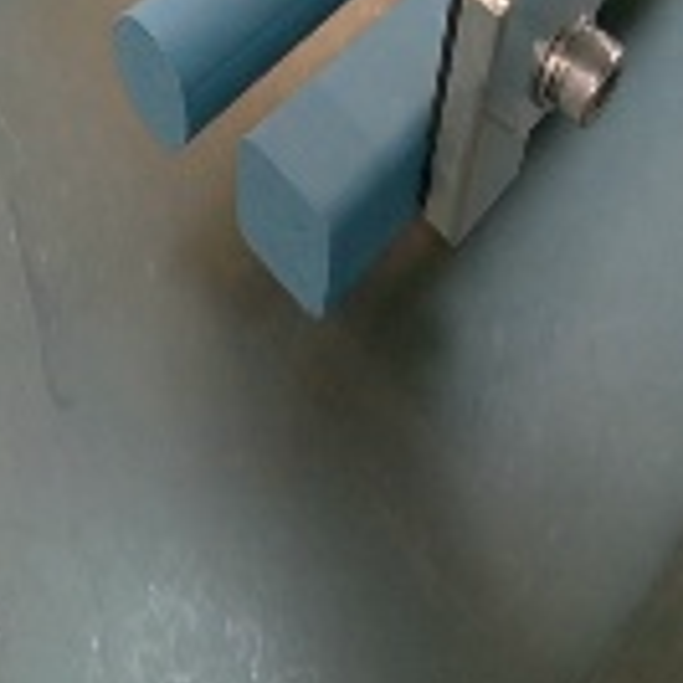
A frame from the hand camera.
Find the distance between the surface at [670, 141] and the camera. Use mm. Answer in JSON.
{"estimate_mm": 187}

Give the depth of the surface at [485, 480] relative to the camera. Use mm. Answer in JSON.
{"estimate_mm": 158}

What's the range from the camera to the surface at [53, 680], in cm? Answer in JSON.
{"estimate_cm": 14.2}

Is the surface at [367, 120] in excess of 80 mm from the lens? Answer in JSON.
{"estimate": true}

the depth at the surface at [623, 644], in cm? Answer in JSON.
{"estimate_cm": 13.9}

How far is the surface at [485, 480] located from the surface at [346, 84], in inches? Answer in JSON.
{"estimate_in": 2.6}

